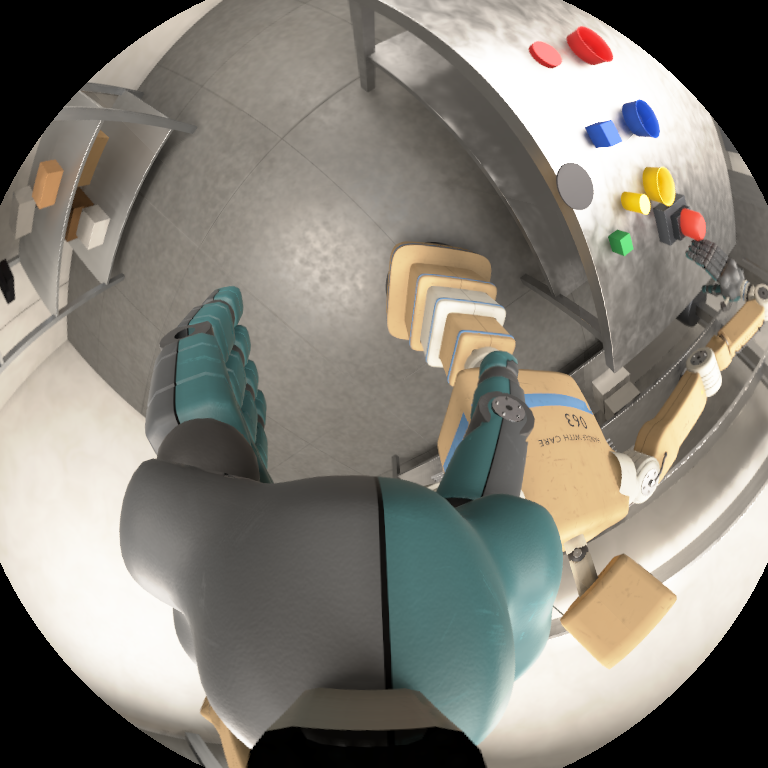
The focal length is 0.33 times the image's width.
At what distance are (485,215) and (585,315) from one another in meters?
0.742

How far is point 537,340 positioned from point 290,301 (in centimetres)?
166.4

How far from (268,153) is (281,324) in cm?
104.0

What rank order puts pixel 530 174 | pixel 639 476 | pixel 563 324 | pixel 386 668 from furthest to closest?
1. pixel 563 324
2. pixel 530 174
3. pixel 639 476
4. pixel 386 668

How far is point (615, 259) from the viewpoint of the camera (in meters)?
0.442

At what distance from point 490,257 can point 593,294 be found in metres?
0.813

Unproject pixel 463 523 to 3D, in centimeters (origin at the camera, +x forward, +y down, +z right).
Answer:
(3.4, 2.1, 1.2)

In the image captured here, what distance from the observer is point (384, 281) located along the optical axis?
1.339m

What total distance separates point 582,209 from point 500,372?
61.8cm

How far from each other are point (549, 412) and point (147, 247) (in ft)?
7.299

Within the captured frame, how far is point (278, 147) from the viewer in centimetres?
82.5

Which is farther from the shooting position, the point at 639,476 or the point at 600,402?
the point at 600,402

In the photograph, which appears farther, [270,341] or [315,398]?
[315,398]

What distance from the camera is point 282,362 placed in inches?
64.72

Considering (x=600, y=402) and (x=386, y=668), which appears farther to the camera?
(x=600, y=402)

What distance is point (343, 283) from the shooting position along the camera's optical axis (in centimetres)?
133.8

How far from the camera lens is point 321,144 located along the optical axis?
84.6 centimetres

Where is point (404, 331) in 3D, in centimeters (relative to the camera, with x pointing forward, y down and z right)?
(131.6, -27.5, 10.7)

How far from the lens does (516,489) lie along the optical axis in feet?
0.274

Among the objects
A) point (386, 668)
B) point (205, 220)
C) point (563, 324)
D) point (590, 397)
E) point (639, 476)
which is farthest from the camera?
point (590, 397)

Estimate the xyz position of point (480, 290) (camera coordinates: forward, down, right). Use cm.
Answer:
(90.8, -36.7, 37.9)

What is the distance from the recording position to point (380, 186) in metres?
1.013

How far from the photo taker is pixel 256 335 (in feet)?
4.947
